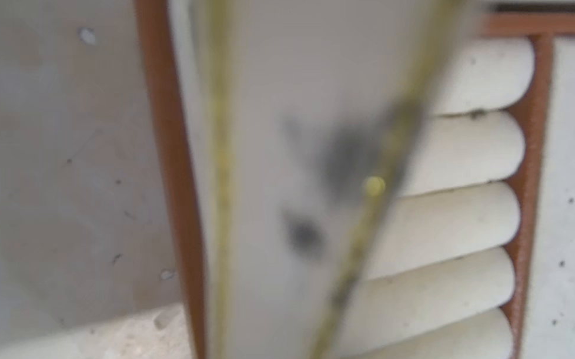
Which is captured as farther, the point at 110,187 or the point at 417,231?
the point at 110,187

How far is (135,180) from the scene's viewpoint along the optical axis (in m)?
0.109

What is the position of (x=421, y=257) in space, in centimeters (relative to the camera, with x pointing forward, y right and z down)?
(8.3, 2.9, 1.6)

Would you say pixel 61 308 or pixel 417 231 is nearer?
pixel 417 231

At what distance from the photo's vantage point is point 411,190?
0.269ft

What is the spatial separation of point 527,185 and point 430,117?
0.029 m

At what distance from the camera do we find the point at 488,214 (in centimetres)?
8.7

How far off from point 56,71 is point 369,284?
8.7 cm

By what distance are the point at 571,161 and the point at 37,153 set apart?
5.02 inches

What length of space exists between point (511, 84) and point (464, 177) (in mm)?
20

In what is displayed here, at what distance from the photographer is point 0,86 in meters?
0.096

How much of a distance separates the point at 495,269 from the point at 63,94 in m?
0.112

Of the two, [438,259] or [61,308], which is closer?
[438,259]

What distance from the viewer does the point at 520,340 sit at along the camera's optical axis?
3.76 inches

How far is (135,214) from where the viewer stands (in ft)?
0.363

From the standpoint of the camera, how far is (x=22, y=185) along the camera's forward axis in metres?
0.101

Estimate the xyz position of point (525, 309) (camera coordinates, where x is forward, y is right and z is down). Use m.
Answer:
(0.095, 0.060, 0.031)

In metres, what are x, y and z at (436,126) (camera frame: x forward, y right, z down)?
(0.081, 0.031, -0.010)

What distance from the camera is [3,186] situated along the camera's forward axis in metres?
0.099

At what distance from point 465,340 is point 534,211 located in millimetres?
32

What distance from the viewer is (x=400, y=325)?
83 millimetres
